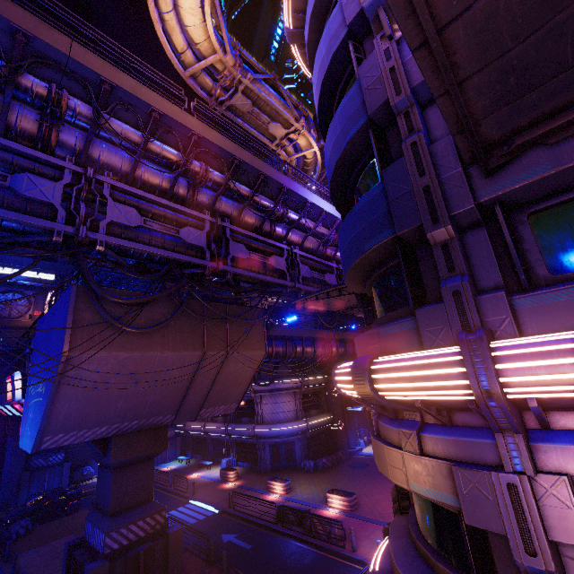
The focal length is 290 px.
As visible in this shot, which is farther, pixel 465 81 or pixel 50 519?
pixel 50 519

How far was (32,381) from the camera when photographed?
542 inches

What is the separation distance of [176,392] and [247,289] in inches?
254

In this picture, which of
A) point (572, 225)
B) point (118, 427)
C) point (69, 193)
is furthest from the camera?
point (118, 427)

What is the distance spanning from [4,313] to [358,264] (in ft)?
150

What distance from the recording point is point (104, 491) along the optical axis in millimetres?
13836

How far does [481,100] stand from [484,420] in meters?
4.56

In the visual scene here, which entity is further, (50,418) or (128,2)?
(128,2)

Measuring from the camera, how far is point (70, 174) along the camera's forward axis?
907 centimetres

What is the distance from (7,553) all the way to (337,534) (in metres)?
20.7

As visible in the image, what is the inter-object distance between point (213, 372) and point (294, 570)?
35.7 feet

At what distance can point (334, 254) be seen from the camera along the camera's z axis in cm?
2034

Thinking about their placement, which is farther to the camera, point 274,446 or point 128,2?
point 128,2

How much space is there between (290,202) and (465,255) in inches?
478

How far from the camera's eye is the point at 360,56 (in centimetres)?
766

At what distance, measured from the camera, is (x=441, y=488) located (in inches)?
183

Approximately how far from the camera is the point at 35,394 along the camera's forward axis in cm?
1276

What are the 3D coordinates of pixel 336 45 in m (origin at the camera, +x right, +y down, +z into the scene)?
(1.38, -6.70, 7.96)

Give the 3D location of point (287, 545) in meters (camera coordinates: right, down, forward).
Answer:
(0.03, 15.31, 16.98)

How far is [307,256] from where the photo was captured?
17625 mm

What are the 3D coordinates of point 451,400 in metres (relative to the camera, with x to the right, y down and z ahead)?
(2.50, 1.72, 4.35)

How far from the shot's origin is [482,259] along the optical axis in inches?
199

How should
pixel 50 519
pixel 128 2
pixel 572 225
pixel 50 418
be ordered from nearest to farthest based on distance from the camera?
pixel 572 225 < pixel 50 418 < pixel 50 519 < pixel 128 2
